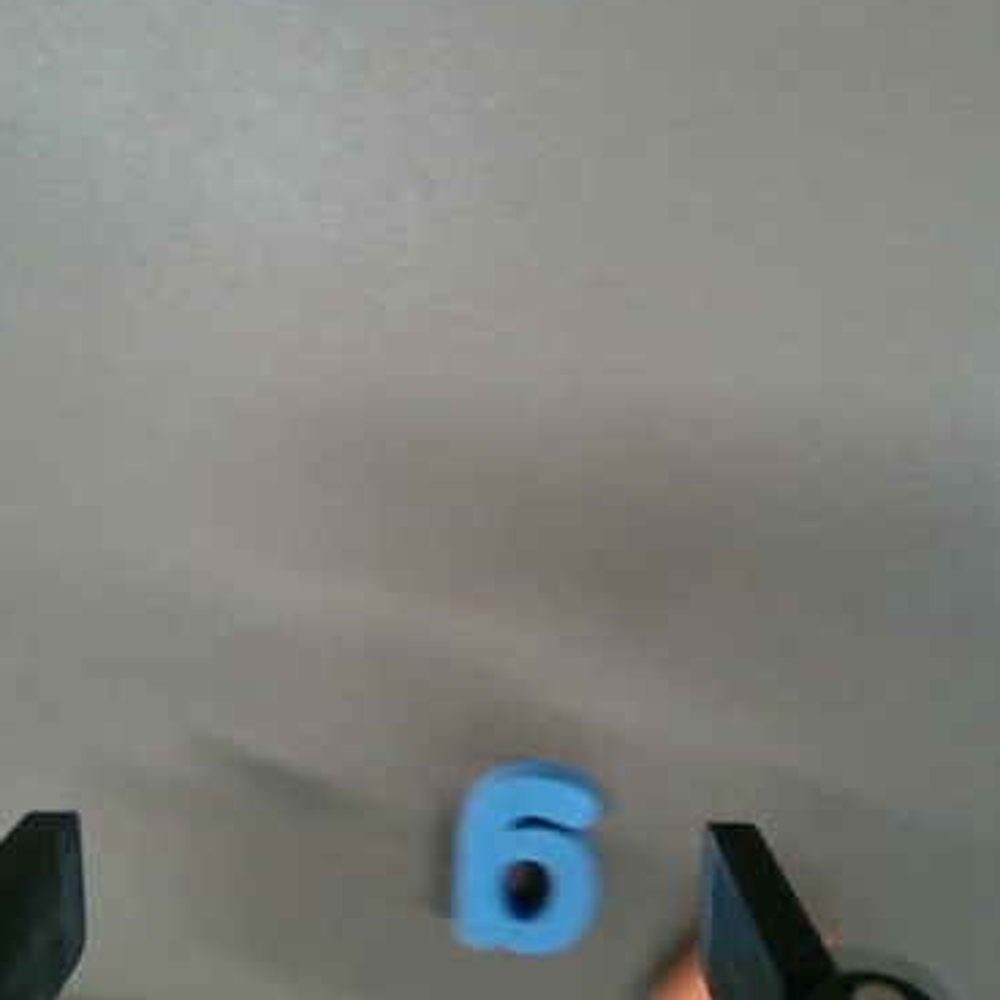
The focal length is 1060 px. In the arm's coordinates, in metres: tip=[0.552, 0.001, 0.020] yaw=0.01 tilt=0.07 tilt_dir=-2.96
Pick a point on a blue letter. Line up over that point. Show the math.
Blue letter: at (525, 868)
Spot straight below the gripper: (413, 800)
Error right in the image ≈ 0.020 m
Error up in the image ≈ -0.012 m
Image right, in the arm's axes = (cos(yaw), sin(yaw)) = (cos(0.01), sin(0.01)) = (1.000, 0.010)
Image up, in the arm's axes = (-sin(yaw), cos(yaw)) = (-0.010, 1.000)
Move = error right × image right + error up × image up = 0.020 × (1.000, 0.010) + (-0.012) × (-0.010, 1.000) = (0.020, -0.012) m
Target = tip + move = (0.552, 0.001) + (0.020, -0.012) = (0.572, -0.011) m
Distance to move = √(0.020² + (-0.012)²) = 0.023 m
Lined up already (within 0.02 m)? 0.023 ≥ 0.02, so no
